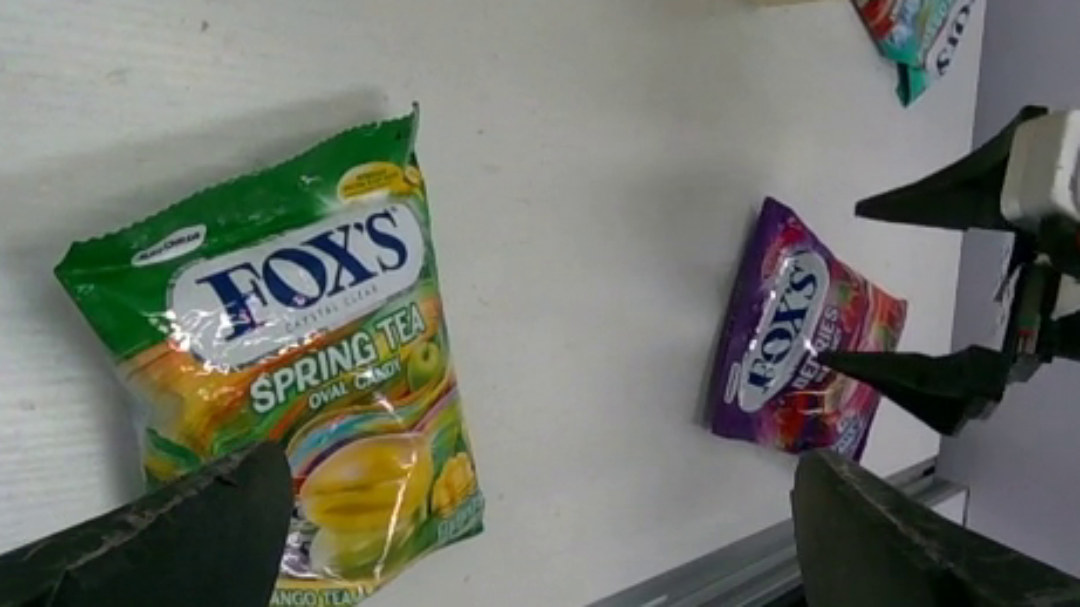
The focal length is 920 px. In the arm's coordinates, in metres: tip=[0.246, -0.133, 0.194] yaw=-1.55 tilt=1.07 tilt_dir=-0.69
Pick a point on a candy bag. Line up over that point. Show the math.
Candy bag: at (268, 308)
Where the gripper would land: (123, 368)
Gap right in the picture: about 0.039 m
Gap up in the picture: about 0.014 m
Picture right, in the arm's axes = (cos(yaw), sin(yaw)) = (cos(-1.55), sin(-1.55)) = (0.021, -1.000)
Picture up, in the arm's axes = (-sin(yaw), cos(yaw)) = (1.000, 0.021)
Move = gap right * picture right + gap up * picture up = 0.039 * (0.021, -1.000) + 0.014 * (1.000, 0.021) = (0.015, -0.039) m
New position = tip + move = (0.246, -0.133) + (0.015, -0.039) = (0.261, -0.172) m
Length of the move = sqrt(0.015^2 + (-0.039)^2) = 0.042 m
Already lined up (within 0.02 m)? 0.042 >= 0.02, so no
